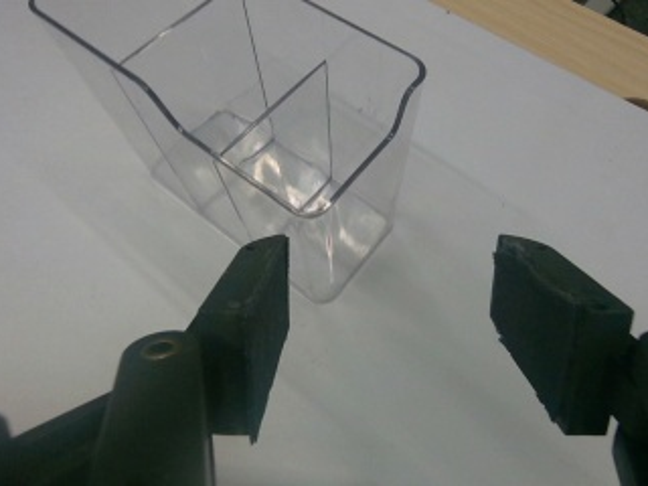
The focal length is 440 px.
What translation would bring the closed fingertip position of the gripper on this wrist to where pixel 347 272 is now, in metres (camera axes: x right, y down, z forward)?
(-0.005, 0.008, 0.097)

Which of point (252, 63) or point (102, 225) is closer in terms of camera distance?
point (252, 63)

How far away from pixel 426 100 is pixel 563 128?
0.082m

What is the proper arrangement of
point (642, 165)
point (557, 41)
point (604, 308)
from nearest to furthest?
point (604, 308) < point (642, 165) < point (557, 41)

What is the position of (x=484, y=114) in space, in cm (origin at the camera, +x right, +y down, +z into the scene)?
(9.5, -7.6, 25.4)

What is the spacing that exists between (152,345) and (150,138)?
13.3 centimetres

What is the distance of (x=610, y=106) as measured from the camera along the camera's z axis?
0.252 metres

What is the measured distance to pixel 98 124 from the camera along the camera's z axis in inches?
10.38

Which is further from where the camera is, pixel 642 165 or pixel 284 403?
pixel 642 165

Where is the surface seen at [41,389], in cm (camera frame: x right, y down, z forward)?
(-12.3, 6.4, 19.9)

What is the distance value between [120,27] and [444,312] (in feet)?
0.607

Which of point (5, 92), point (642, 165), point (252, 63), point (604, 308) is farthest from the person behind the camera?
point (5, 92)

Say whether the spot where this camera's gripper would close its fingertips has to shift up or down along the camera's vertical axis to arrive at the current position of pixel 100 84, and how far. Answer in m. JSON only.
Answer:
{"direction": "up", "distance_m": 0.065}

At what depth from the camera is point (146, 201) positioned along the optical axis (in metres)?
0.239

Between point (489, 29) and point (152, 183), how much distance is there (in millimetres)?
256

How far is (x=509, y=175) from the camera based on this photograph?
0.235 metres

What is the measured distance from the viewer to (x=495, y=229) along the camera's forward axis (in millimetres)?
222

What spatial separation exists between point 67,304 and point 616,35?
1.290 ft

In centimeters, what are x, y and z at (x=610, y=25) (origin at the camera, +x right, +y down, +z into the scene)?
(21.4, -16.3, 31.3)

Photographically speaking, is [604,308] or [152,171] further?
[152,171]

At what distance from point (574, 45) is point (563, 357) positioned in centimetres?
31.6

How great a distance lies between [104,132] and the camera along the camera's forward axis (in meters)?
0.261

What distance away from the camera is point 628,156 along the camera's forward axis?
236mm

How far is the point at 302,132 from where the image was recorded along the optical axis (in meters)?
0.249

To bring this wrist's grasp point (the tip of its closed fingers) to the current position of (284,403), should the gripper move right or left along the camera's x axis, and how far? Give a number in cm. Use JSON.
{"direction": "left", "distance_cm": 3.3}

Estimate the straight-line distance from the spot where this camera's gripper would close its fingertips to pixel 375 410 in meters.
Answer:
0.100

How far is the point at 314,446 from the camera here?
18.2 centimetres
